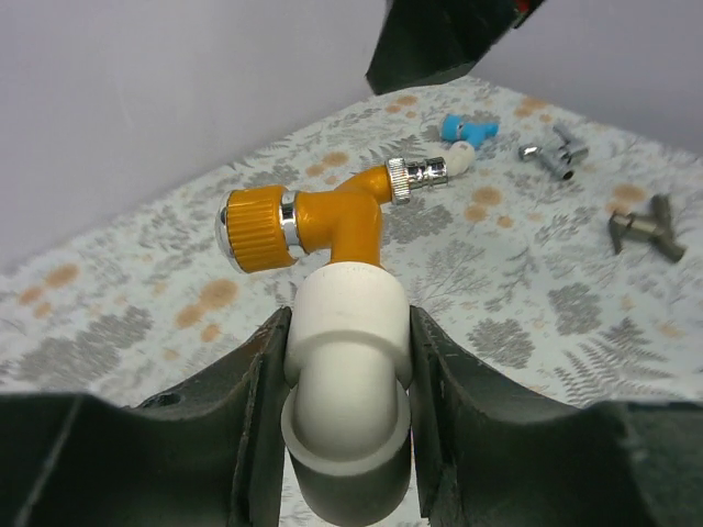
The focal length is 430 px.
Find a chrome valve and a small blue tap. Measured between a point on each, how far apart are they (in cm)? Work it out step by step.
Chrome valve: at (555, 152), depth ≈ 60.3 cm
Small blue tap: at (467, 131), depth ≈ 64.5 cm
Difference across the image ≈ 12.1 cm
Depth difference = 64.5 - 60.3 = 4.2 cm
Distance = √(difference across the image² + depth difference²) = √(12.1² + 4.2²) = 12.8 cm
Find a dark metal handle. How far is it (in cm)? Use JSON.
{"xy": [648, 225], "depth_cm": 48.1}
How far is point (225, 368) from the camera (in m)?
0.094
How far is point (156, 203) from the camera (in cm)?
63.1
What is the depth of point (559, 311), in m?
0.442
